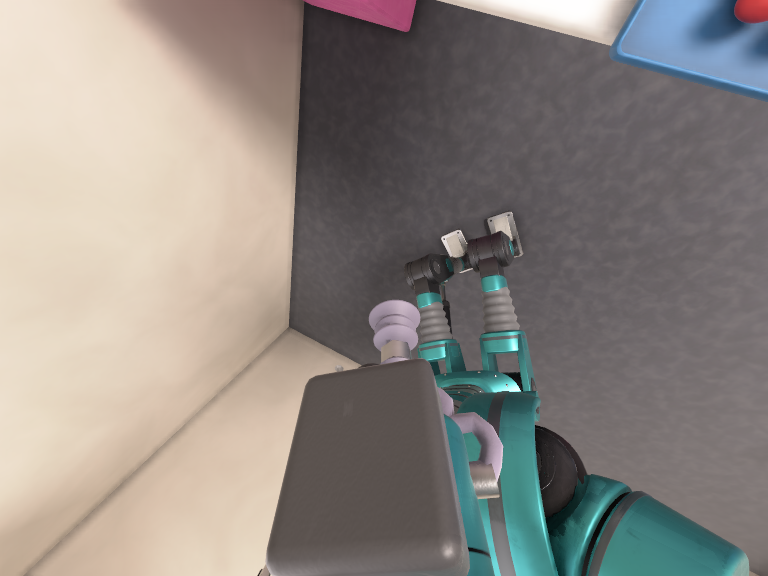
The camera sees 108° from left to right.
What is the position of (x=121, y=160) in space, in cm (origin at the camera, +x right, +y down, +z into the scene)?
(-67.2, -32.6, 71.0)

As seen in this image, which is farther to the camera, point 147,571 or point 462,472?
point 147,571

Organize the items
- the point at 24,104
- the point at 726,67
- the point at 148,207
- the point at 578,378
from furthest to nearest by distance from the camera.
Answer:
1. the point at 578,378
2. the point at 148,207
3. the point at 24,104
4. the point at 726,67

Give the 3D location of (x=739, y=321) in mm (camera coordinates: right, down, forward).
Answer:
(1254, 118, 980)

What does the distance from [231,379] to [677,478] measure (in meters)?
2.437

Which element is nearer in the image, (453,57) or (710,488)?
(453,57)

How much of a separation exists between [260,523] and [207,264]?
1.127 meters

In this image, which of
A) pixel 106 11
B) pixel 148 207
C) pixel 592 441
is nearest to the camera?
pixel 106 11

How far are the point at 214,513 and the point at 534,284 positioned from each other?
168.6 cm

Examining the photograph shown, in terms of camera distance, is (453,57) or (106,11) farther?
(453,57)

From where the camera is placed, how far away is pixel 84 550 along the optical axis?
1.028 meters

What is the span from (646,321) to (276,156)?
1.659 metres

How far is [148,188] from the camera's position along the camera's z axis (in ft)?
2.610

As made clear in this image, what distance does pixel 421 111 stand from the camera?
1.031 meters

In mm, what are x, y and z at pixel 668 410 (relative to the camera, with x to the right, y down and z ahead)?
(1276, 549, 1246)

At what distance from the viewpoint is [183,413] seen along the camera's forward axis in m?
1.369

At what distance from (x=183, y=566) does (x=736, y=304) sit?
2.220 m

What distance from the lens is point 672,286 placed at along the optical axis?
1.004m

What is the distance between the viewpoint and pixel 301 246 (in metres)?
1.600

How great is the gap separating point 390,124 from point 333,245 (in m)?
0.656

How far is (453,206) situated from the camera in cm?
115.9

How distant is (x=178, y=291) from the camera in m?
1.038

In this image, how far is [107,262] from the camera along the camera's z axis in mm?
781
